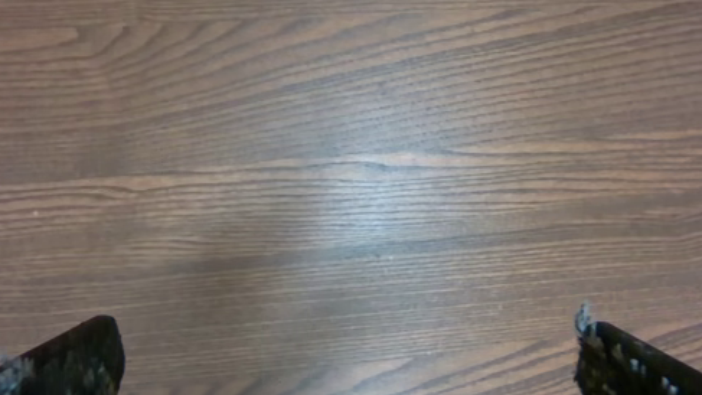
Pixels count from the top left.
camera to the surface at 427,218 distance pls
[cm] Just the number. 38
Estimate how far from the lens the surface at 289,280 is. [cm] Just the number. 37
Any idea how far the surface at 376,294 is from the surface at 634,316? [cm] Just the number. 22
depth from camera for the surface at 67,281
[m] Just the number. 0.35
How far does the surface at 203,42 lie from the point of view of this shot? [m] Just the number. 0.38
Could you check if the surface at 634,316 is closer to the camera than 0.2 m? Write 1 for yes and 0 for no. 0
